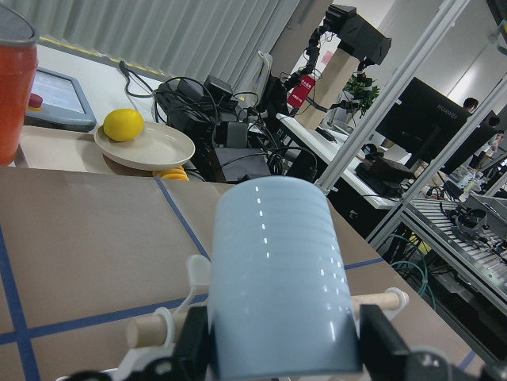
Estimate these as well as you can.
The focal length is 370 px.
If the cup tows the lemon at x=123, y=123 behind it, which way is the pair heading in the image, right or left?
right

Moving straight at a fixed speed, which of the lemon or the cup would take the camera fewer seconds to touch?
the cup

If you extend the line from the cup through the lemon beyond the lemon, does it keep heading right or left horizontally?
left

Turn the image a quarter turn counterclockwise. Which of the cup or the lemon would then be further left?
the lemon

